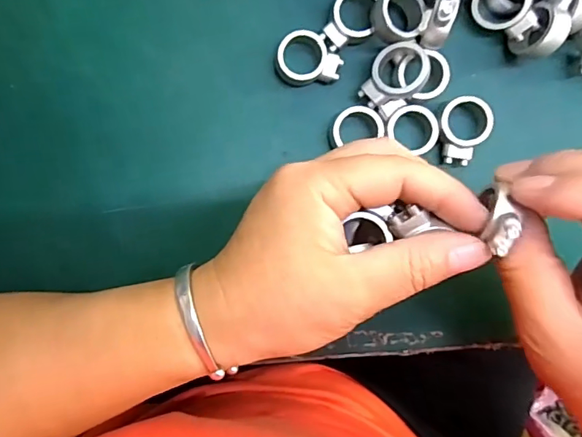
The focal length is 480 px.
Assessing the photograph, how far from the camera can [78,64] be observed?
24.0cm

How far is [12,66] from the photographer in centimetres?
23.3

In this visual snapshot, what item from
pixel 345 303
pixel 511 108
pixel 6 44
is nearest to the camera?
pixel 345 303

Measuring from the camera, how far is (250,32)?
9.95 inches

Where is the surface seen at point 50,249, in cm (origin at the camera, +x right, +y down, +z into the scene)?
(-13.0, 1.7, 23.9)

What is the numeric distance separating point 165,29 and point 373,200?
14.8 centimetres

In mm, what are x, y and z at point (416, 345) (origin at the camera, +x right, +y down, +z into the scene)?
(64, 67, 268)

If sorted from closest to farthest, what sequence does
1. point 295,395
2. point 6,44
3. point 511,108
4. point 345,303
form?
1. point 345,303
2. point 6,44
3. point 511,108
4. point 295,395

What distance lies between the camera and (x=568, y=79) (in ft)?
0.92

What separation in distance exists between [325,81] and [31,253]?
18.2 cm

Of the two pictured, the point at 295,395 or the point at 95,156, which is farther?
the point at 295,395

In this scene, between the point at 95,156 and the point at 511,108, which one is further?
the point at 511,108

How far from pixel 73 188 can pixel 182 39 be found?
9.9cm

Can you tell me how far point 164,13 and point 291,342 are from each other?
181 millimetres

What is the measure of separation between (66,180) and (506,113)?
23.9cm

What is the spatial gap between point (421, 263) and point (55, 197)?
183mm

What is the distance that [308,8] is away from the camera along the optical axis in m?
0.25

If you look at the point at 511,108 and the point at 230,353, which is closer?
the point at 230,353

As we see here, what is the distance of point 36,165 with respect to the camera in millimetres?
238

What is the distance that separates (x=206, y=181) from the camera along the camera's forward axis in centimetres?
25.0

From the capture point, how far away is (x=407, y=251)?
7.36 inches

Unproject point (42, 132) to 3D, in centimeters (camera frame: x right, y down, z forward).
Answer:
(-13.4, -4.6, 23.8)

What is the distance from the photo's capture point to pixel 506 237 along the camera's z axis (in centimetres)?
18.6
